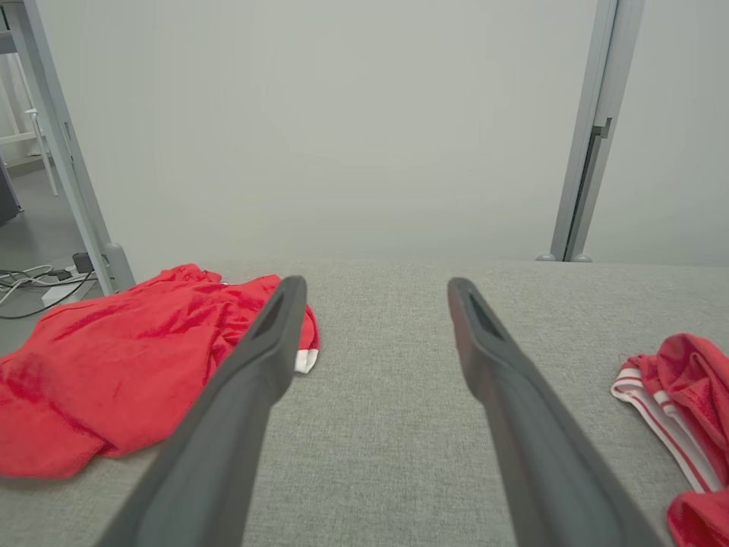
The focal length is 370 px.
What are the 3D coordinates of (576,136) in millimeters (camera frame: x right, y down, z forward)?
(375, -242, 620)

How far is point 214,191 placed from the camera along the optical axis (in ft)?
2.573

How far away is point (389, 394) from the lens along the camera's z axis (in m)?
0.264

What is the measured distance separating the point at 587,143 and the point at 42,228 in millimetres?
2106

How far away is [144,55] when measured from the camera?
674 millimetres

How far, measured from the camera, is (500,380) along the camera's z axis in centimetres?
7.2

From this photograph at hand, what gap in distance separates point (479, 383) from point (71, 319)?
0.337 m

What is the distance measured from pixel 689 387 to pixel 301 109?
26.45 inches

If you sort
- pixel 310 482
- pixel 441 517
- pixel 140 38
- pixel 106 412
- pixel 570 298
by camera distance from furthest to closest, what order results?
pixel 140 38 → pixel 570 298 → pixel 106 412 → pixel 310 482 → pixel 441 517

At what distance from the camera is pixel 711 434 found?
182 mm

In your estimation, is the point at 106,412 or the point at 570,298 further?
the point at 570,298

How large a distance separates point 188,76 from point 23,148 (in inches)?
119.85

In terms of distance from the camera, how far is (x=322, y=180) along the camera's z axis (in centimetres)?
73.6

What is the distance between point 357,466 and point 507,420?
18.1 cm

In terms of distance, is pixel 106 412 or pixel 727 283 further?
pixel 727 283

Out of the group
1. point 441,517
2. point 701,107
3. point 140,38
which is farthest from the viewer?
point 140,38

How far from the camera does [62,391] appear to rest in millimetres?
248

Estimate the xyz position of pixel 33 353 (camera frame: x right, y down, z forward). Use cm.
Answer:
(-23.0, 5.6, 26.6)

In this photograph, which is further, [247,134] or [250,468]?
[247,134]

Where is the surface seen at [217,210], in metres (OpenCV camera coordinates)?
(-0.310, -0.133, 0.806)

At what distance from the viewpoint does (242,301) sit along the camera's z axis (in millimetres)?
365

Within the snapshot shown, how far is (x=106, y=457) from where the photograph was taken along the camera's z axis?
9.49 inches

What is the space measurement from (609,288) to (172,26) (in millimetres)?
789
